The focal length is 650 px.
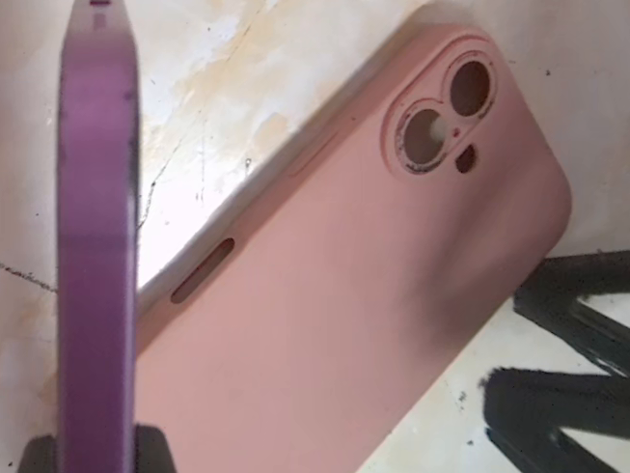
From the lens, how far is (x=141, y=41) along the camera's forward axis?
146mm

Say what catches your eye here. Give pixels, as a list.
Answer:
- purple phone (95, 257)

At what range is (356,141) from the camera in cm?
17.9

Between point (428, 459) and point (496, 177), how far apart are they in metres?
0.086

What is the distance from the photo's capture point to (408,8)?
18.8 centimetres

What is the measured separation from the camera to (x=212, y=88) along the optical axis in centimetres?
16.1

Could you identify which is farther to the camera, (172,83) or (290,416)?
(290,416)

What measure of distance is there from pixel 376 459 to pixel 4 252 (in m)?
0.132

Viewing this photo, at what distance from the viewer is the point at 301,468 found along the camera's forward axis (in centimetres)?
19.8

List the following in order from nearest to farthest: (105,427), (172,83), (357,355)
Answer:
(105,427) → (172,83) → (357,355)

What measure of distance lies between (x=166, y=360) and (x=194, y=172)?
0.144 ft

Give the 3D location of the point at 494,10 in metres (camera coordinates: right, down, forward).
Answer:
(0.049, -0.061, 0.205)

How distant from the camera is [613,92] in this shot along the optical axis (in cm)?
24.0

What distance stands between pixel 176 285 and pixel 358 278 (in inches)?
1.96

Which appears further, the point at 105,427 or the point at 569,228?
the point at 569,228

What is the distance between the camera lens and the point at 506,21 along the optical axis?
0.209 m

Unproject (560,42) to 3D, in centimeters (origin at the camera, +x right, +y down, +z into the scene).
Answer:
(6.9, -5.6, 22.2)

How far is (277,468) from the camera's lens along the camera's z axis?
194mm
